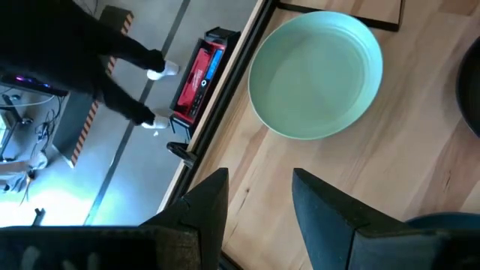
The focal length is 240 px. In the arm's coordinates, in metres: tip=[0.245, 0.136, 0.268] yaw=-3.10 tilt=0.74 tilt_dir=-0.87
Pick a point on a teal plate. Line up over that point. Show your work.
Teal plate: pixel (317, 67)
Going straight down, the gripper lands at: (344, 186)
Error right in the image ≈ -0.023 m
Error up in the image ≈ 0.187 m
Image right, in the arm's axes = (cos(yaw), sin(yaw)) = (cos(-3.10), sin(-3.10)) = (-0.999, -0.042)
Image up, in the arm's axes = (-sin(yaw), cos(yaw)) = (0.042, -0.999)
Move = error right × image right + error up × image up = -0.023 × (-0.999, -0.042) + 0.187 × (0.042, -0.999) = (0.031, -0.186) m
Target = tip + move = (0.245, 0.136) + (0.031, -0.186) = (0.276, -0.050) m
Length of the move = √(0.031² + (-0.186)²) = 0.189 m
Lined up before moving (within 0.02 m)? 0.189 ≥ 0.02, so no
